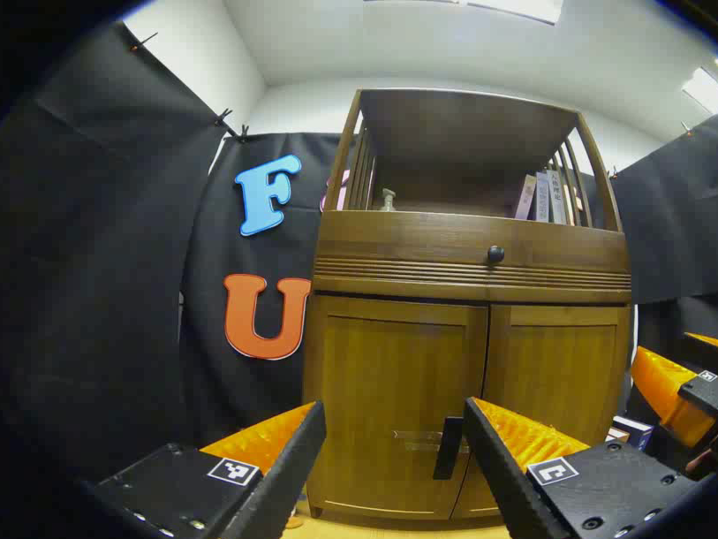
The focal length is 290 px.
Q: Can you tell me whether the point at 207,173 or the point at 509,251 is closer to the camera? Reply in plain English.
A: Looks like the point at 509,251.
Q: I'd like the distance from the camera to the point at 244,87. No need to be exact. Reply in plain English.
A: About 1.33 m.
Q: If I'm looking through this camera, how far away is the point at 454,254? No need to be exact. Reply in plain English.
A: It's roughly 0.38 m from the lens.
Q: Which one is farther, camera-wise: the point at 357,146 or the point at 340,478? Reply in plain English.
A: The point at 357,146 is further.
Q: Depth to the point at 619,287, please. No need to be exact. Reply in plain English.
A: Looks like 0.30 m.
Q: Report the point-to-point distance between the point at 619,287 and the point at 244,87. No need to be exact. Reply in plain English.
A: Around 2.07 m.
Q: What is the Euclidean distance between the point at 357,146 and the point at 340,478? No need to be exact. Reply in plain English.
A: I'd say 0.76 m.
